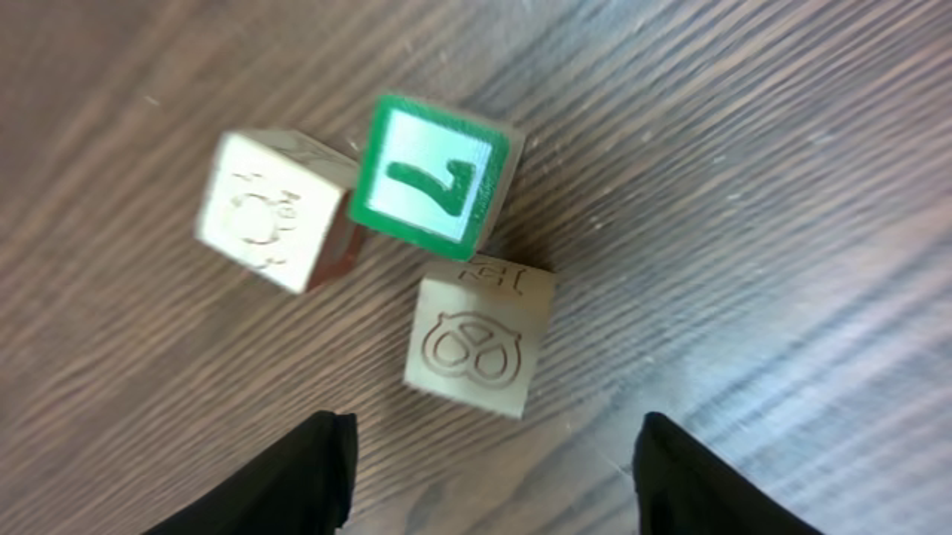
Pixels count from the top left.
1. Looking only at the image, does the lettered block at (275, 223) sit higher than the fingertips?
yes
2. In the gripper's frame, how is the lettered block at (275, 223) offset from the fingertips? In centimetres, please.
left by 4.7 cm, up by 3.2 cm, forward by 3.6 cm
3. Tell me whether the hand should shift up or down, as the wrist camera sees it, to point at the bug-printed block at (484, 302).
up
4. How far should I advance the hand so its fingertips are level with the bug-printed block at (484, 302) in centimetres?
~2.4 cm
